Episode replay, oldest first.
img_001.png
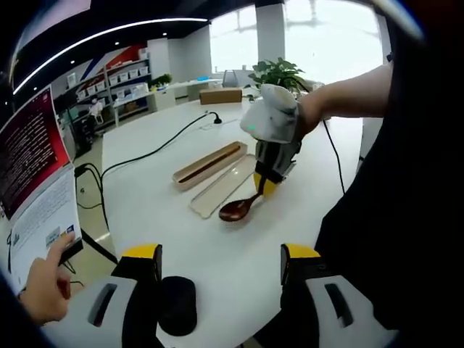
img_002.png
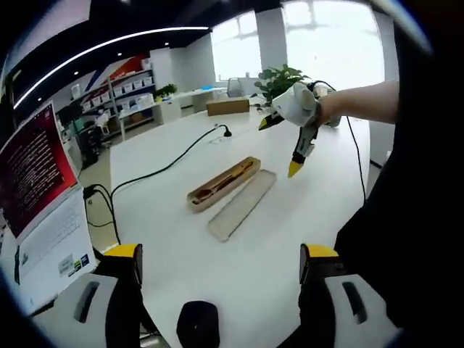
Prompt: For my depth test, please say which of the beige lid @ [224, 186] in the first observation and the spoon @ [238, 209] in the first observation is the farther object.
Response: The farther one is the beige lid.

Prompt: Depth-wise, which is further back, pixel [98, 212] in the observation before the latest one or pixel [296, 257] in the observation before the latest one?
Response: The more distant is pixel [98, 212] in the observation before the latest one.

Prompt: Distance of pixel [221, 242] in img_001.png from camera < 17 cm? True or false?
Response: False.

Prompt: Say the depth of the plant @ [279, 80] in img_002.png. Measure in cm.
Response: The plant @ [279, 80] in img_002.png sits about 82.9 cm away.

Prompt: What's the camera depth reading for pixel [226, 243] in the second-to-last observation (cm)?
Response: Depth: 24.4 cm.

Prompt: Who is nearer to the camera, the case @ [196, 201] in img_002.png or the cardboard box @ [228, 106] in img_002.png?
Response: The case is nearer the lens.

